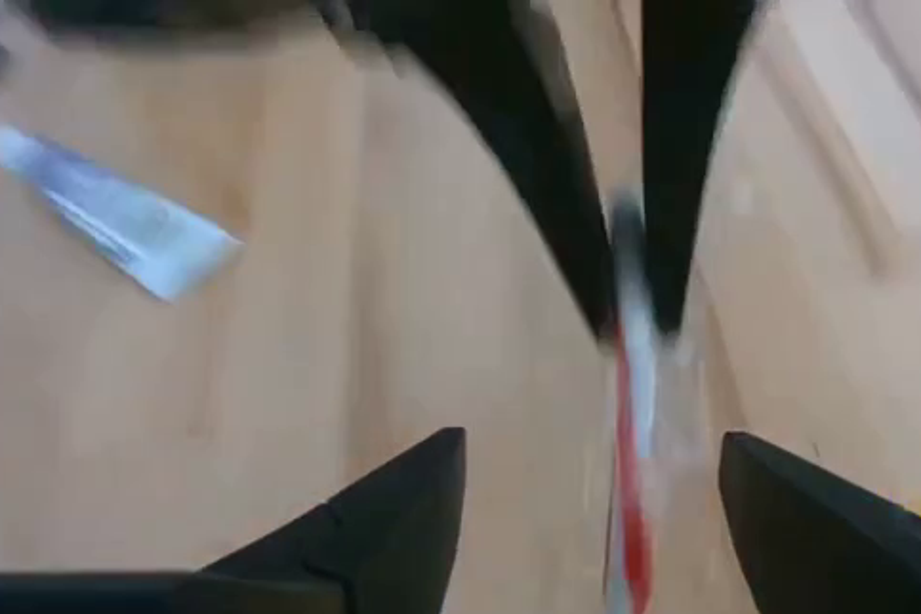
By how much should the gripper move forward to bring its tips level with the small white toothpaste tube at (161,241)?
The small white toothpaste tube at (161,241): 0.145 m.

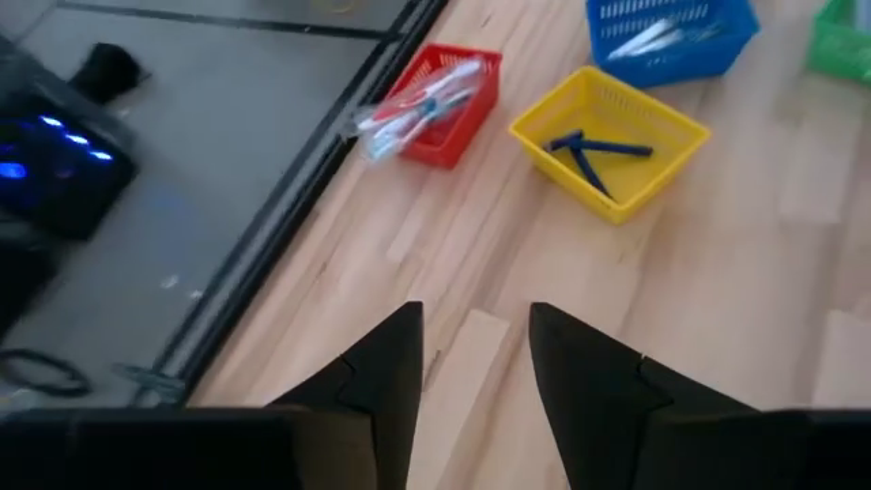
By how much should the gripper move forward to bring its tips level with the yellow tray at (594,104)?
The yellow tray at (594,104): 0.409 m.

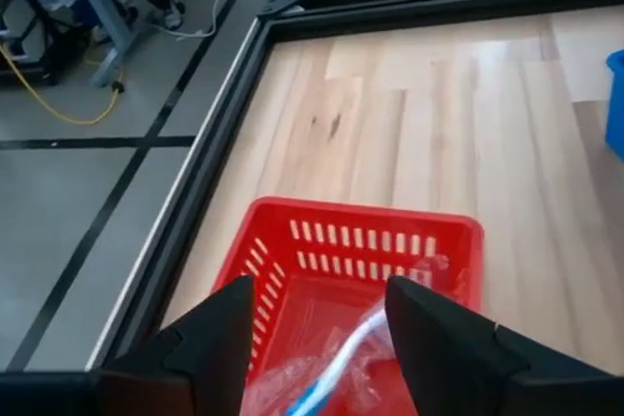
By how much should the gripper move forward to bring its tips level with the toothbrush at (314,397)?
The toothbrush at (314,397): 0.028 m.

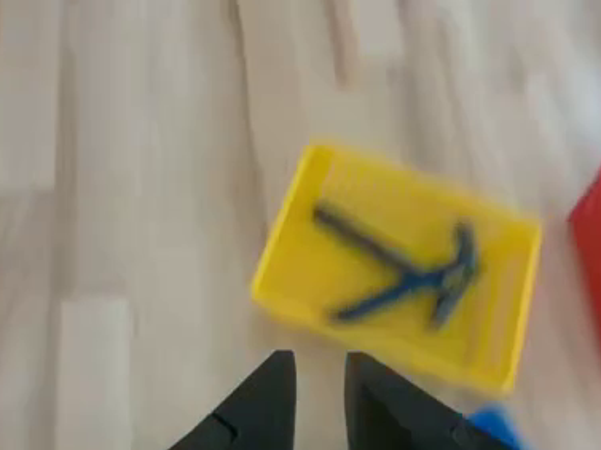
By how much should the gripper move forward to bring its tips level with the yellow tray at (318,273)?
The yellow tray at (318,273): 0.220 m.

